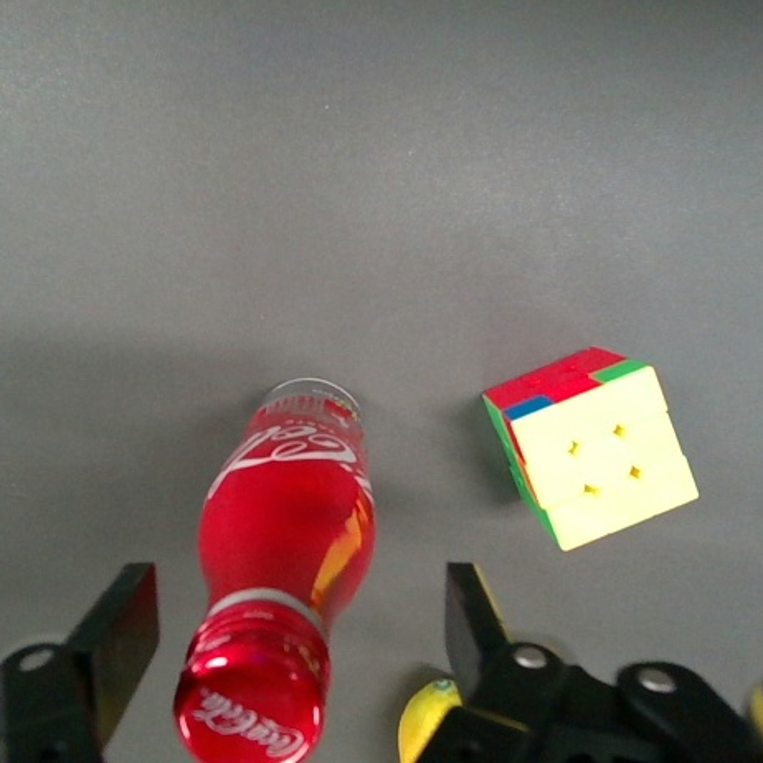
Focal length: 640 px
left or right for the cube
a) left
b) right
Answer: b
what correction lines the end effector up with the coke bottle? horizontal and vertical
Answer: 2 millimeters left, 15 millimeters up.
How far past the fingertips, in the pointing direction, is the cube?
a) 234 millimeters
b) 143 millimeters
c) 87 millimeters
d) 383 millimeters
Answer: c
In the camera on the hand, the cube is how much up or down from the gripper center line?
Answer: 5 millimeters up.
